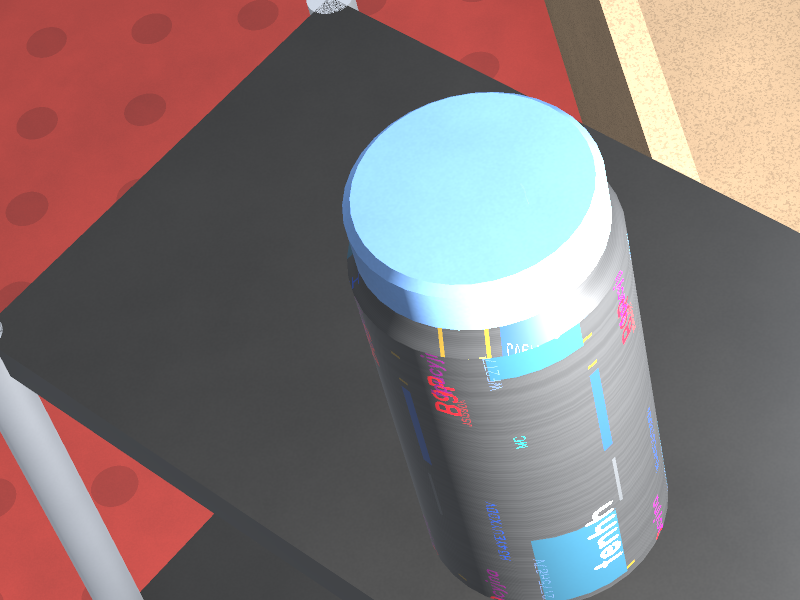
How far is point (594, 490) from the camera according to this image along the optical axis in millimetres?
545

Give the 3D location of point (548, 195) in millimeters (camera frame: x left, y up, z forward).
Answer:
(-31, 22, 495)

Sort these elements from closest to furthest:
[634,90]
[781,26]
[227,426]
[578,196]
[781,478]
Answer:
1. [578,196]
2. [781,478]
3. [227,426]
4. [634,90]
5. [781,26]

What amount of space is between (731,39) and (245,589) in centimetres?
45.3

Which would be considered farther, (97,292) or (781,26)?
(781,26)

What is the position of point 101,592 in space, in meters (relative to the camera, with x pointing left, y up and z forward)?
(0.097, -0.095, 0.769)

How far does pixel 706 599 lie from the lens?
57.8 cm

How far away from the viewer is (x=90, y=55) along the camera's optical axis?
119.9cm

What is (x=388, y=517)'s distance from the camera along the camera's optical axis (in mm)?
609

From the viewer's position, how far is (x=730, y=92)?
1105mm

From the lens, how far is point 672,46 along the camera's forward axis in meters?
1.129

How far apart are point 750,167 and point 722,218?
0.435 metres

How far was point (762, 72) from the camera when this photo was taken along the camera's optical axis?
1.109m

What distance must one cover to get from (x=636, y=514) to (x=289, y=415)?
112 mm

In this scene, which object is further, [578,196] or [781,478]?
[781,478]

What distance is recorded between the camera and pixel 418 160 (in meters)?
0.507

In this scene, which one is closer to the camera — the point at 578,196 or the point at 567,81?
the point at 578,196

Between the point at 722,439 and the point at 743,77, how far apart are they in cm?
52.9

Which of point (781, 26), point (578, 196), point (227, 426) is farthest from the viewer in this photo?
point (781, 26)

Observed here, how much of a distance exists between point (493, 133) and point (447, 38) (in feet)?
2.170

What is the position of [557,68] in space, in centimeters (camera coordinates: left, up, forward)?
(-7.6, 11.1, 113.8)

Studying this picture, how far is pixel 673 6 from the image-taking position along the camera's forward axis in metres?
1.145

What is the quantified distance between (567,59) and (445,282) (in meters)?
0.633
